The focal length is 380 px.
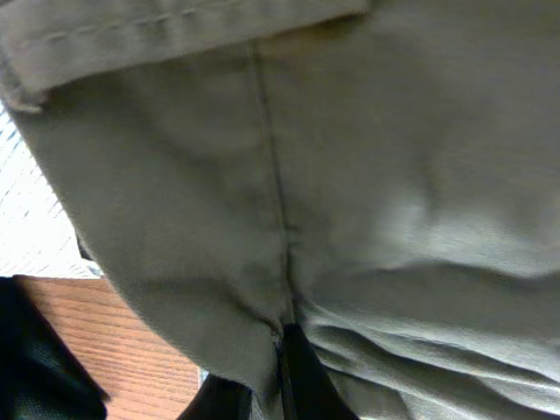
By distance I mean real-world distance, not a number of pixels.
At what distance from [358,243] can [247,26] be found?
0.052 m

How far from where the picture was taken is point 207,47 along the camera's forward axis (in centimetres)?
7.0

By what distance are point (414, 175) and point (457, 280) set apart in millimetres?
29

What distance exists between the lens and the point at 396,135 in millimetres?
78

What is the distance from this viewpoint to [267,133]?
0.082m

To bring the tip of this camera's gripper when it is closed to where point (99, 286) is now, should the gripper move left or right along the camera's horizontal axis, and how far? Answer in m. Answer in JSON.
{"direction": "left", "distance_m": 0.048}

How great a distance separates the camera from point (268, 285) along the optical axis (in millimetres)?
93

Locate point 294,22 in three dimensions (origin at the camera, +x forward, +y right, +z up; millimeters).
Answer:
(70, 3, 34)

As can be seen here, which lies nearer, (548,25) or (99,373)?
(548,25)

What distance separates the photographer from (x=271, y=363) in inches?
2.84

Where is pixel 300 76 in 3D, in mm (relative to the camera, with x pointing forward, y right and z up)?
(77, 4, 27)

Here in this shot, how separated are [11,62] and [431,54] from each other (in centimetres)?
7.4

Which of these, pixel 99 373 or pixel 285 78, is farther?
pixel 99 373

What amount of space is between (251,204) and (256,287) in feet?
0.067

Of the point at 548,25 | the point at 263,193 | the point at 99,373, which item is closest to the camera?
the point at 548,25

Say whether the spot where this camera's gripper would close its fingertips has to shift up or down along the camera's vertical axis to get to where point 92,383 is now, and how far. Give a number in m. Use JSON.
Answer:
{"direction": "down", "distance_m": 0.029}

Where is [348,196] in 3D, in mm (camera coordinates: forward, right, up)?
(85, 15, 3)

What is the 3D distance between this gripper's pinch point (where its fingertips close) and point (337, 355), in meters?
0.025

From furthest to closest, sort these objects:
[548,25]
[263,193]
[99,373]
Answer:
1. [99,373]
2. [263,193]
3. [548,25]

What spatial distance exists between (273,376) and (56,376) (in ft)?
0.319

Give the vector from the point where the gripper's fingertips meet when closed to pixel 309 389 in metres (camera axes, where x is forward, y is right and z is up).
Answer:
(-0.033, 0.011, 0.005)

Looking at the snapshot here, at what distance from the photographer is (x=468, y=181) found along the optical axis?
7.9 centimetres

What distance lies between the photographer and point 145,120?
75mm

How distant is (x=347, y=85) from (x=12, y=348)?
130 millimetres

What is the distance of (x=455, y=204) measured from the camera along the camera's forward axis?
0.265 feet

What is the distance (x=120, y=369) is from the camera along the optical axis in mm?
127
